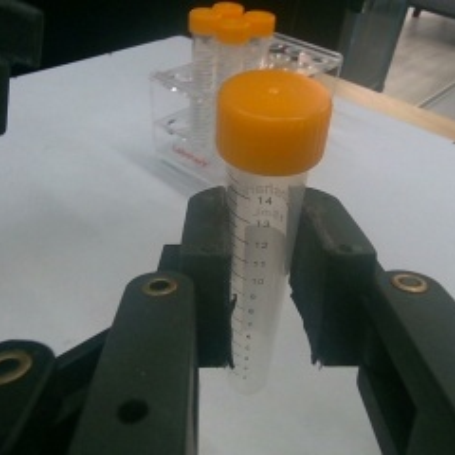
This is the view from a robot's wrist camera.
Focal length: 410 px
Prompt: What does the orange cap measure across?
Response: 18 millimetres

Prompt: Depth reading at the orange cap?
Response: 61 millimetres

